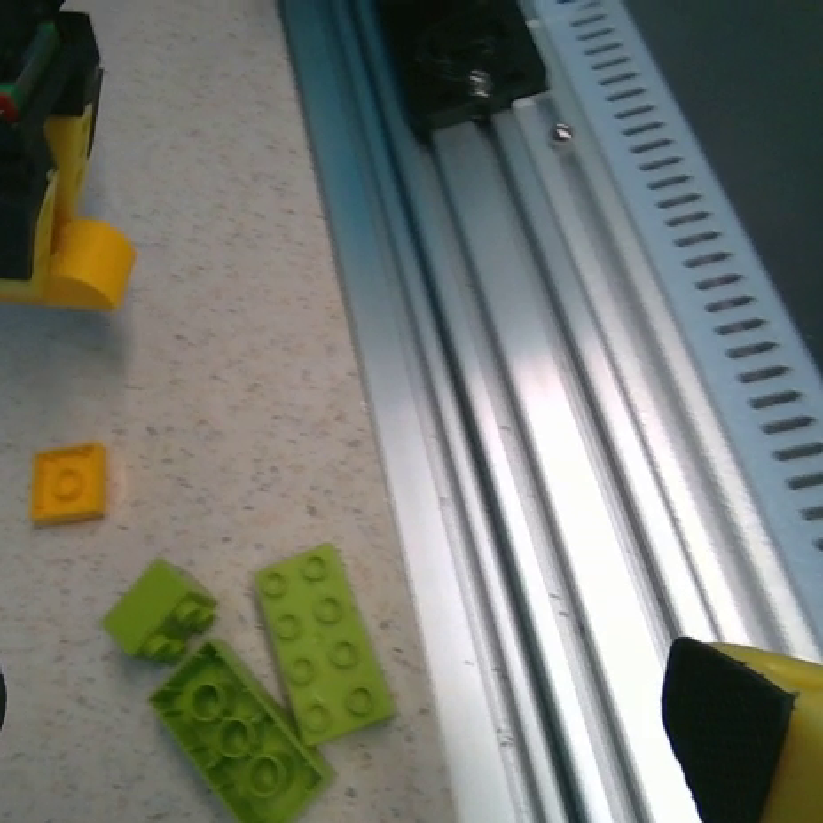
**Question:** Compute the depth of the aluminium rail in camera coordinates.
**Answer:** roughly 11.0 inches

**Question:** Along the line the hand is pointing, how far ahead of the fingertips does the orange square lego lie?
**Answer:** roughly 7.4 inches

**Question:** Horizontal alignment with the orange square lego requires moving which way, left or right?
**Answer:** left

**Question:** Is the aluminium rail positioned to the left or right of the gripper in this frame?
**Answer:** right

